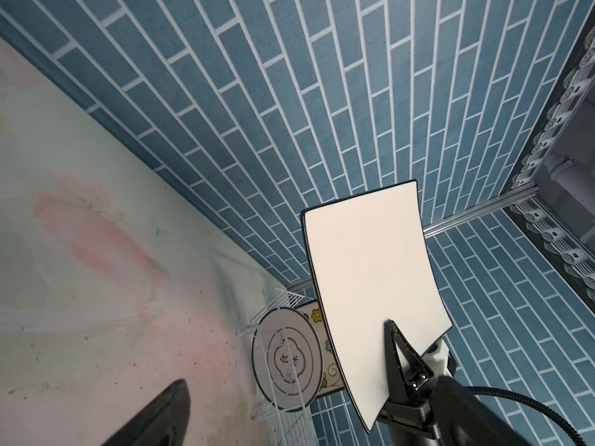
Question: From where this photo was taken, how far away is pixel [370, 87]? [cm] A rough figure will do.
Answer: about 48 centimeters

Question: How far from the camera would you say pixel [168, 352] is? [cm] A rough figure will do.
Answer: about 35 centimeters

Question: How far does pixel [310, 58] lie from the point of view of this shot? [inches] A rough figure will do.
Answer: about 17 inches

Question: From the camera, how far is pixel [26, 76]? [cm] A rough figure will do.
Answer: about 33 centimeters

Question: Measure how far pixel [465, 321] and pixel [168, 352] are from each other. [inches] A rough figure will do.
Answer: about 32 inches

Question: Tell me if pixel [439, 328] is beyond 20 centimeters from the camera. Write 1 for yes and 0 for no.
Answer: 1

